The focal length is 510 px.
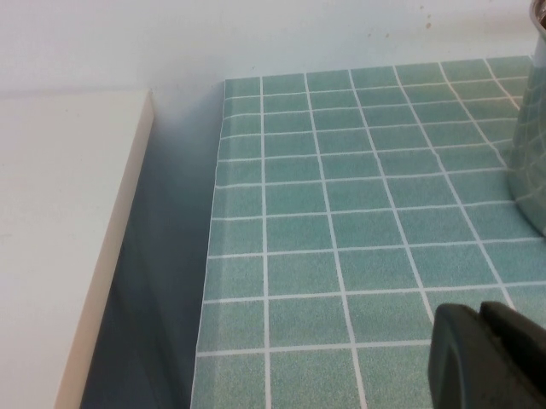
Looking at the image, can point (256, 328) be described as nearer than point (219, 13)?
Yes

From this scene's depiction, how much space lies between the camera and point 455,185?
0.436 metres

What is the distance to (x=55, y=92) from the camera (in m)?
0.638

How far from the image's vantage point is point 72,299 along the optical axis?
0.371m

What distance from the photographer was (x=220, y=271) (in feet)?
1.212

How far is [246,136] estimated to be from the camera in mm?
524

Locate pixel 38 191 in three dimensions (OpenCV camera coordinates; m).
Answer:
(-0.214, -0.019, 0.480)

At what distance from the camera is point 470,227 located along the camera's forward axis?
39.2cm

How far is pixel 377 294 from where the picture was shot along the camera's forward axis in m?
0.343

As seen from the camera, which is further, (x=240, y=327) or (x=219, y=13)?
(x=219, y=13)

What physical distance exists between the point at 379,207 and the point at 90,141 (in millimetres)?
316

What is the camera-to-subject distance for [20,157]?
1.743 feet

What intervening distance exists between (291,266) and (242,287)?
3.9 cm

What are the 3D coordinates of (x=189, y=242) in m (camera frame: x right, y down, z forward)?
(-0.125, 0.048, 0.797)

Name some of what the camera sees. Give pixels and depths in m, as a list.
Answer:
- white ledge (59, 212): 0.453 m

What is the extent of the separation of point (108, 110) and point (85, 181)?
14.8cm

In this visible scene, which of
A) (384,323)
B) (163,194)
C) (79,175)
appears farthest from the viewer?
(163,194)

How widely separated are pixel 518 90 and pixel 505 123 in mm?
79
